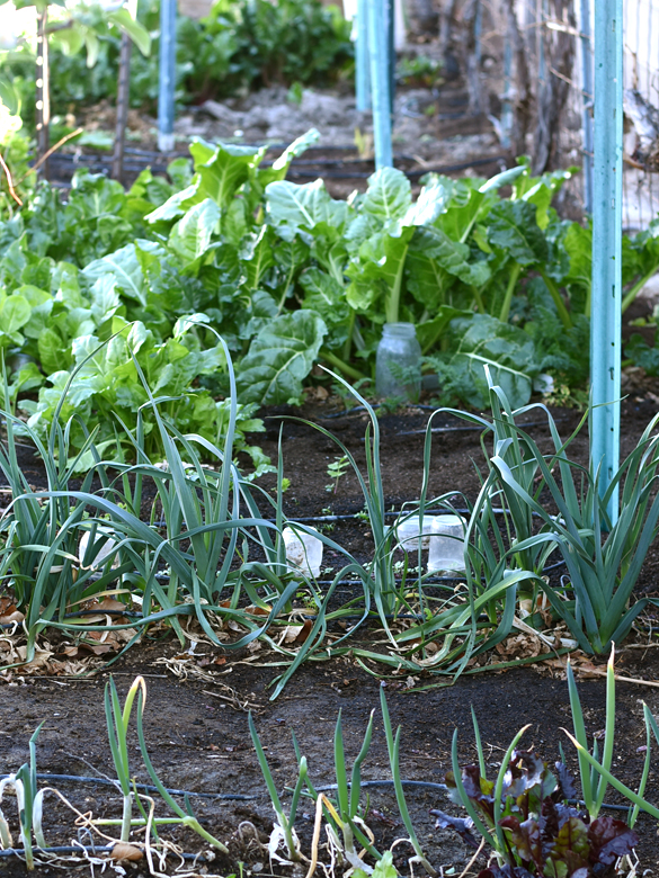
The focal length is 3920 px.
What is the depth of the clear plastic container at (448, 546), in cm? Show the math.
Endpoints: (446, 515), (446, 571)
Real size ≈ 7.8 cm
Size in pixels = 571 - 515 = 56 px
Distance = focal length · real size / size in pixels = 3920 · 7.8 / 56 = 546.0 cm
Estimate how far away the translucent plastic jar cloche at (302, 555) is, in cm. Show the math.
Endpoints: (303, 531), (304, 573)
Real size ≈ 5.9 cm
Size in pixels = √((304 - 303)² + (573 - 531)²) = 42 px
Distance = focal length · real size / size in pixels = 3920 · 5.9 / 42 = 550.7 cm
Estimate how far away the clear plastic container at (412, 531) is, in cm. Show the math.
Endpoints: (396, 531), (431, 531)
Real size ≈ 4.9 cm
Size in pixels = 431 - 396 = 35 px
Distance = focal length · real size / size in pixels = 3920 · 4.9 / 35 = 548.8 cm
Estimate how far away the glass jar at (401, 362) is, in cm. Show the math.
Endpoints: (400, 322), (399, 401)
Real size ≈ 12.5 cm
Size in pixels = √((400 - 399)² + (401 - 322)²) = 79 px
Distance = focal length · real size / size in pixels = 3920 · 12.5 / 79 = 620.3 cm
